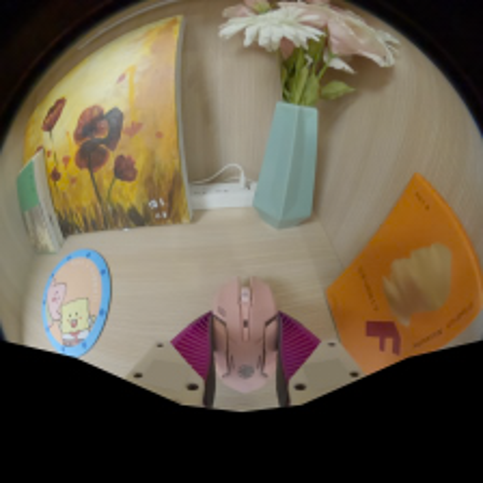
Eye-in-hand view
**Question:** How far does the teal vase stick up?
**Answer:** roughly 19.5 centimetres

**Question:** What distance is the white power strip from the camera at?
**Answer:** roughly 32.9 centimetres

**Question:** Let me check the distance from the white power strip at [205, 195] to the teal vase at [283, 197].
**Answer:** roughly 14.8 centimetres

